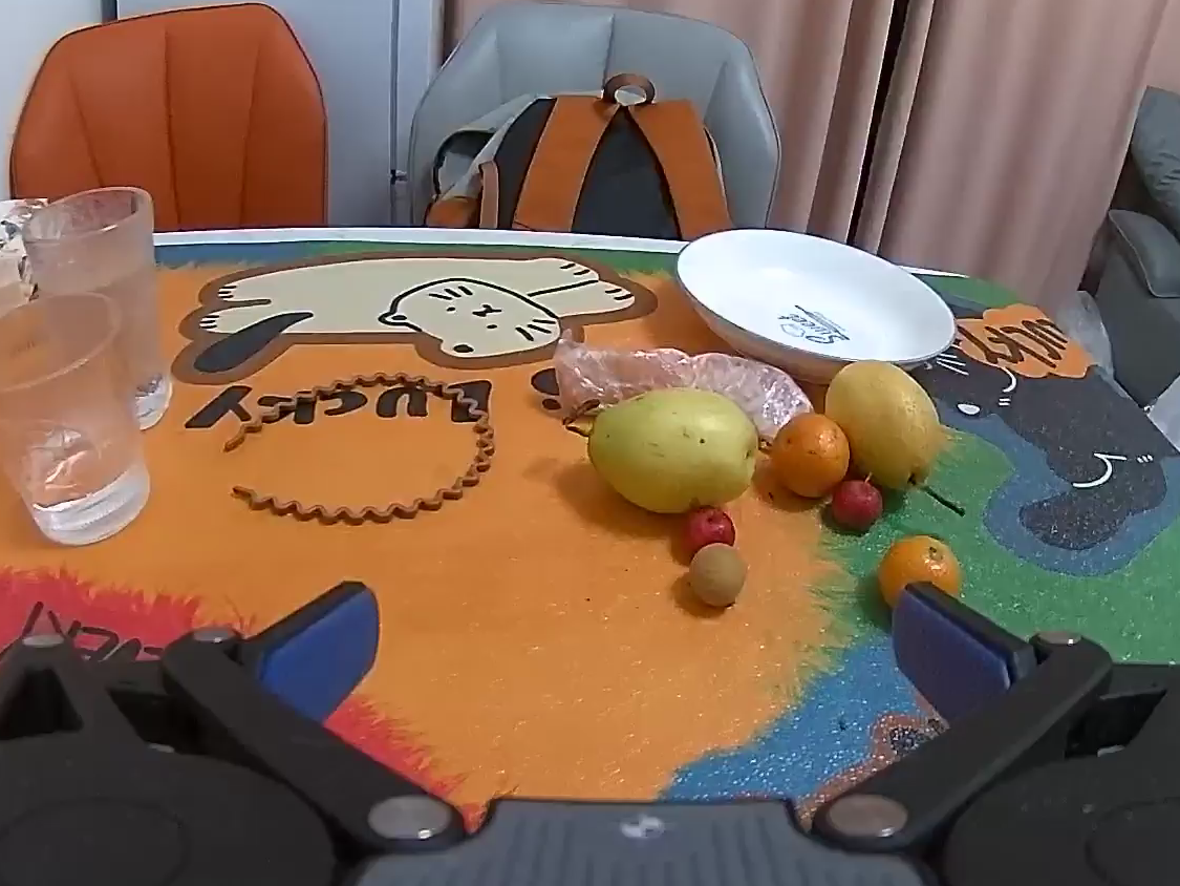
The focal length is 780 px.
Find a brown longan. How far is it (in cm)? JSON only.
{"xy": [717, 574], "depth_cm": 32.9}
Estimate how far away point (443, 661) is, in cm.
29.4
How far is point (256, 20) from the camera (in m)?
0.941
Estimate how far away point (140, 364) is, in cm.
36.3
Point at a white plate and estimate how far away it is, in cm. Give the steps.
Position in the image: (814, 307)
Opposite edges: (677, 263), (941, 351)
Span in pixels = sqrt((941 - 677)^2 + (351 - 263)^2) = 278 px
Actual span ≈ 19.6 cm
Depth = focal length * actual span / span in pixels = 780 * 19.6 / 278 = 55.0 cm
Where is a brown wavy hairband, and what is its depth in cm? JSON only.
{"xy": [358, 515], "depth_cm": 35.0}
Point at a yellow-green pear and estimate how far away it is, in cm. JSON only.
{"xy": [669, 448], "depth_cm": 35.2}
